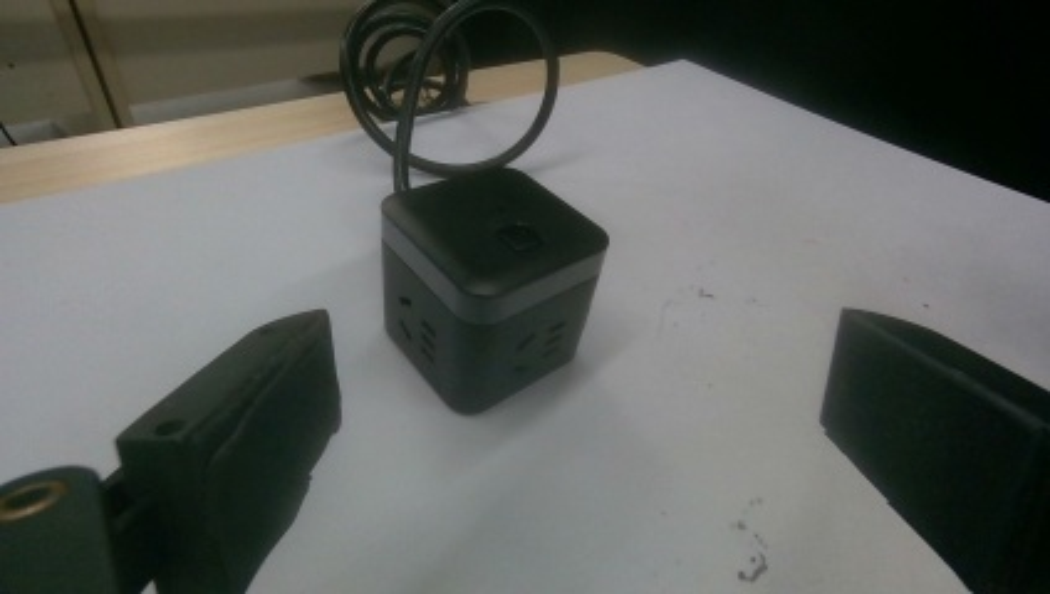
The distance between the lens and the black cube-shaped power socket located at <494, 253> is 0.163 metres.
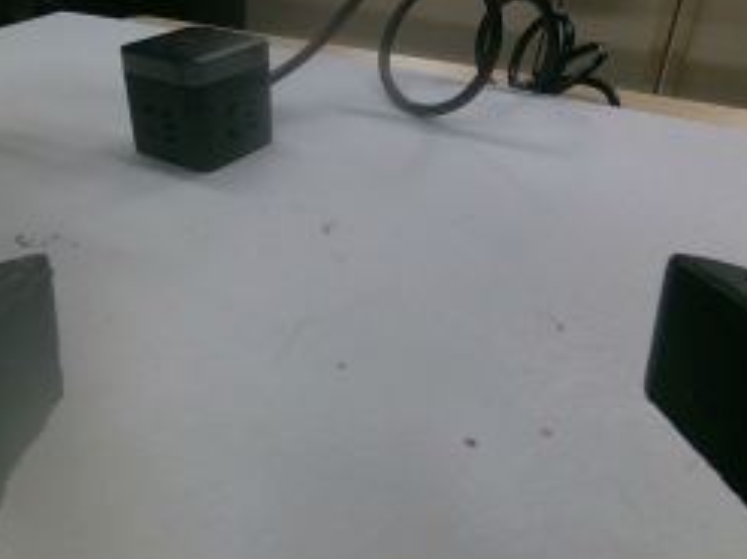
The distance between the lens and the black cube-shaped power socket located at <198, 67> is 0.309 metres.
